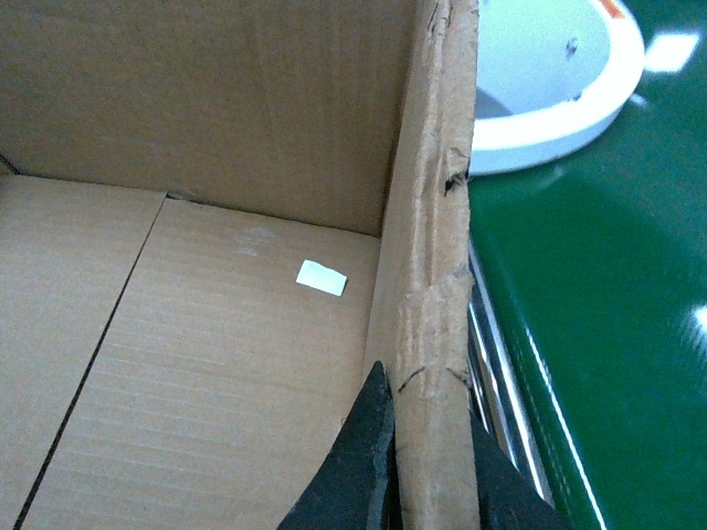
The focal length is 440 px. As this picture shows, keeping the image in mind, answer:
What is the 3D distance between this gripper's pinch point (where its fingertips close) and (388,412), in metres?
0.022

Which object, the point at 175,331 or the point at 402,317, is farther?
the point at 175,331

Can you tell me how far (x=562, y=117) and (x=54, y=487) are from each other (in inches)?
20.28

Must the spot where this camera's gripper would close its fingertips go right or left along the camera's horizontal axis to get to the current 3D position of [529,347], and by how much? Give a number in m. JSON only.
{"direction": "right", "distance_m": 0.123}

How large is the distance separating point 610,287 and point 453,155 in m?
0.360

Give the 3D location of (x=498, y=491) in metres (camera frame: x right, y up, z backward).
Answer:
(0.020, -0.032, -0.064)

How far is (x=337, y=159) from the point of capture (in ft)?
0.800

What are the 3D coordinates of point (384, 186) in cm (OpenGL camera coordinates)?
(1.4, 5.0, -25.5)

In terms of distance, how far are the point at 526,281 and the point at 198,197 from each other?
27.3 centimetres

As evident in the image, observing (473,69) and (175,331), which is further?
(175,331)

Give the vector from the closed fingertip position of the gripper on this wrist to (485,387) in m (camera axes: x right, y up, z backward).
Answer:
(0.082, -0.060, -0.222)

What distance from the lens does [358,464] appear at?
68 millimetres

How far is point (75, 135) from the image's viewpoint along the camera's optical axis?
0.266 m

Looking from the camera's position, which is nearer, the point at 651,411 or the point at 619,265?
the point at 651,411

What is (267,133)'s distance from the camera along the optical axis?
0.235 m

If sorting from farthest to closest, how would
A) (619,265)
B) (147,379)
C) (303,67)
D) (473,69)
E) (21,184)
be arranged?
(619,265), (21,184), (147,379), (303,67), (473,69)

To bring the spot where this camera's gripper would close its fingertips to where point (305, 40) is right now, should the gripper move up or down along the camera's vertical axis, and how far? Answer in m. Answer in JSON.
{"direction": "up", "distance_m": 0.121}

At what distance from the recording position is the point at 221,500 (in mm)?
221

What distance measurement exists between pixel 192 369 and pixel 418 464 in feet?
0.703

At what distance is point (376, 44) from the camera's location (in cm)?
18.2

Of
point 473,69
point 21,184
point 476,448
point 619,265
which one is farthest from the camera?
point 619,265

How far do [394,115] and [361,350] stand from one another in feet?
0.434

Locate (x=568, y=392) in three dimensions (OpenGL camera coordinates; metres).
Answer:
(0.153, -0.088, -0.325)

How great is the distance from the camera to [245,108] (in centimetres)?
22.4

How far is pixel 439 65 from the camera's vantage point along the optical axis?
0.340 feet

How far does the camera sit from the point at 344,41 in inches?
7.23

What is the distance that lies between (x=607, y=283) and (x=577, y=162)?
0.157m
